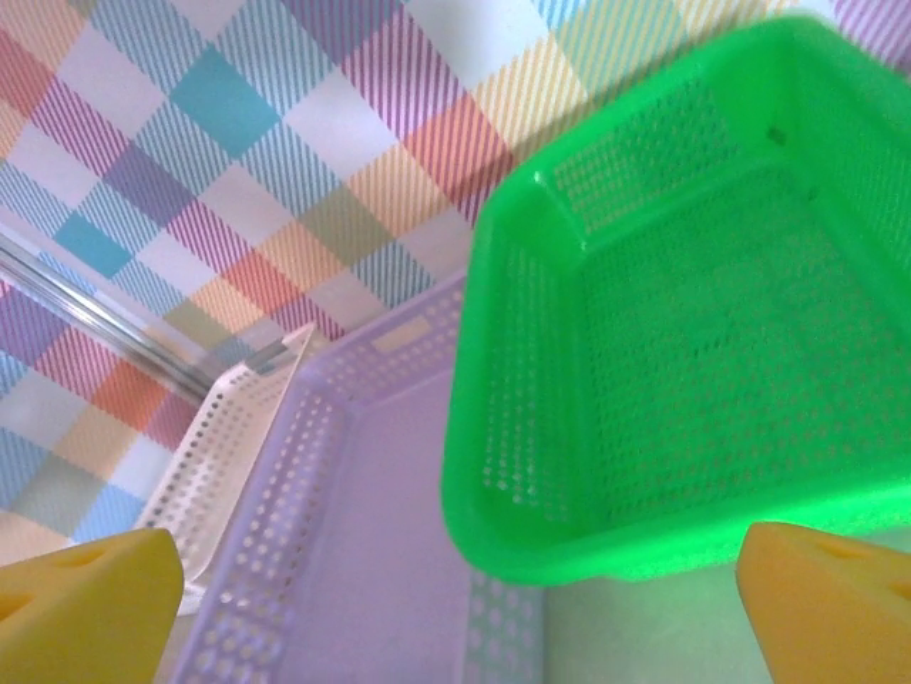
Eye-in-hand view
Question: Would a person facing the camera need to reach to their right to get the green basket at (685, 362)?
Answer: No

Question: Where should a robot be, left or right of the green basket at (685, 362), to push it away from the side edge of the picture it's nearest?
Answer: Right

